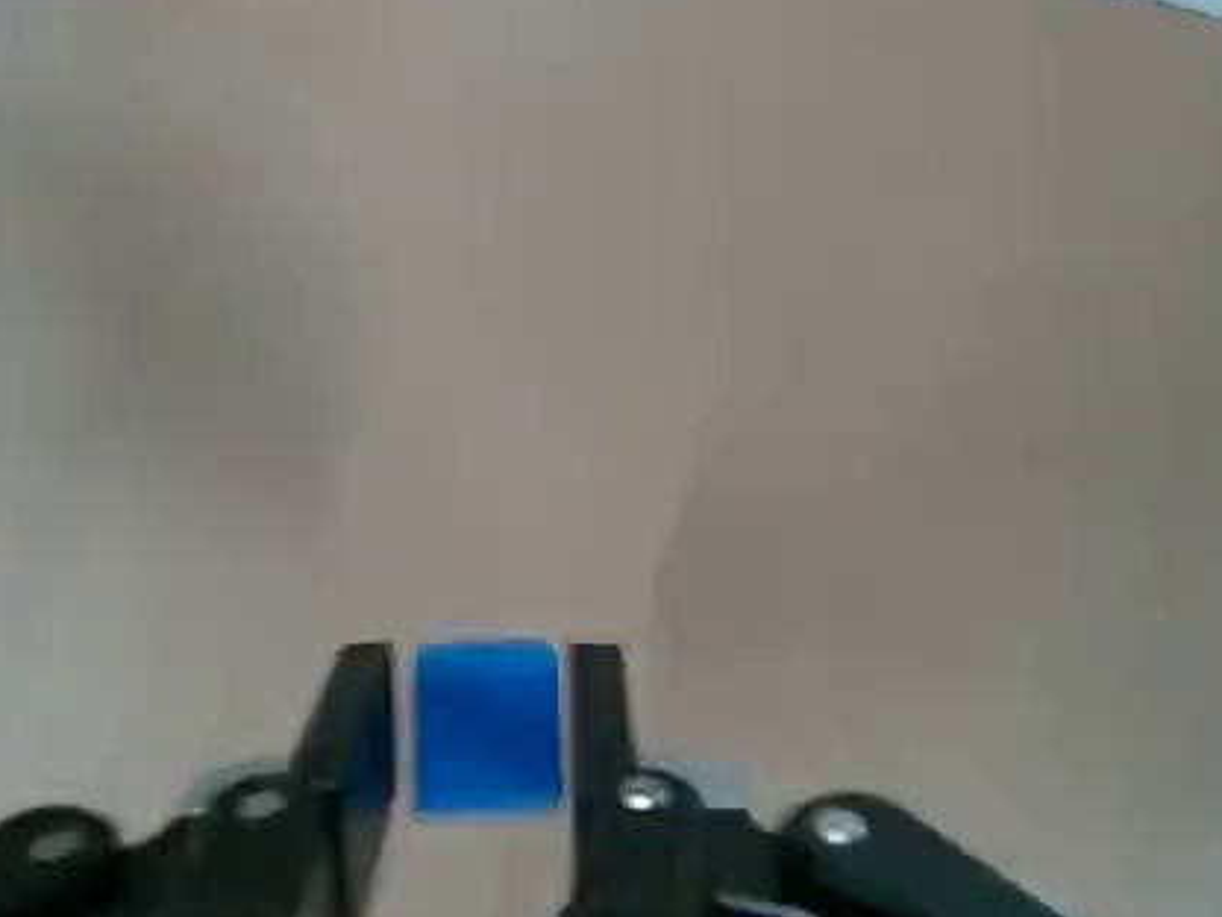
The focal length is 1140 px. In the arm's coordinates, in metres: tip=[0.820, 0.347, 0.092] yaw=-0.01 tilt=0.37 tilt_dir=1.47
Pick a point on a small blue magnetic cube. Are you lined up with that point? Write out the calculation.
Small blue magnetic cube: pixel (483, 721)
Going straight down, the gripper lands at: (487, 694)
Error right in the image ~ -0.001 m
Error up in the image ~ -0.002 m
Image right, in the arm's axes = (cos(yaw), sin(yaw)) = (cos(-0.01), sin(-0.01)) = (1.000, -0.010)
Image up, in the arm's axes = (-sin(yaw), cos(yaw)) = (0.010, 1.000)
Move = error right * image right + error up * image up = -0.001 * (1.000, -0.010) + (-0.002) * (0.010, 1.000) = (-0.001, -0.002) m
Target = tip + move = (0.820, 0.347) + (-0.001, -0.002) = (0.819, 0.345) m
Distance to move = sqrt((-0.001)**2 + (-0.002)**2) = 0.002 m
Lined up (within 0.02 m)? 0.002 < 0.02, so yes
